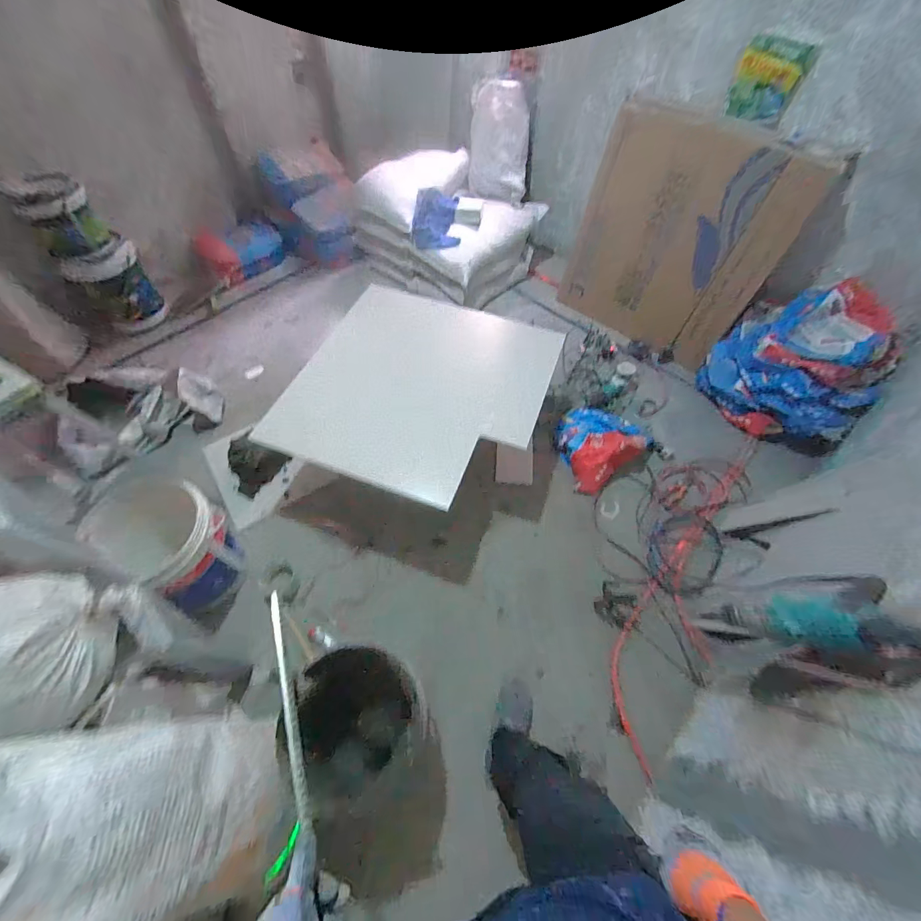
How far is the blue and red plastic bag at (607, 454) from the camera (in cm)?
136.7
